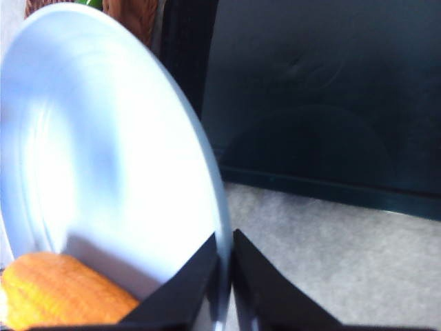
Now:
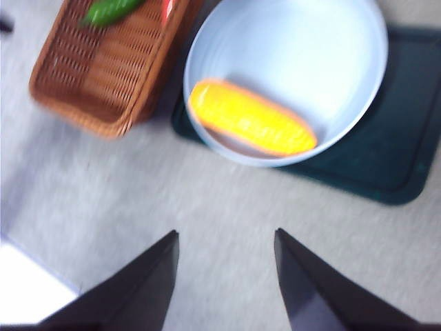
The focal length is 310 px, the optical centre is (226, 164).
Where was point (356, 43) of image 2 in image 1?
out of view
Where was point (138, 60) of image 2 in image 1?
hidden
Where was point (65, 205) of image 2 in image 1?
hidden
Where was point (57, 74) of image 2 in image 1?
hidden
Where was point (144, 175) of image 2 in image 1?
hidden
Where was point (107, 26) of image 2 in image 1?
hidden
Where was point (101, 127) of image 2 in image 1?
hidden
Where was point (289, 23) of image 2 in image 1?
out of view
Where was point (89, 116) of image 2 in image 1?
hidden
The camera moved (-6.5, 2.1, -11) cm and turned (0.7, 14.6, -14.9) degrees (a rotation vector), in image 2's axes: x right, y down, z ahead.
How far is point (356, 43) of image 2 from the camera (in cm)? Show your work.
Same point in image 1: out of view, so can't triangulate
Depth ≈ 29.5 cm
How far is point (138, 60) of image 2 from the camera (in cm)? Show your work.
Same point in image 1: hidden, so can't triangulate
Depth ≈ 40.7 cm
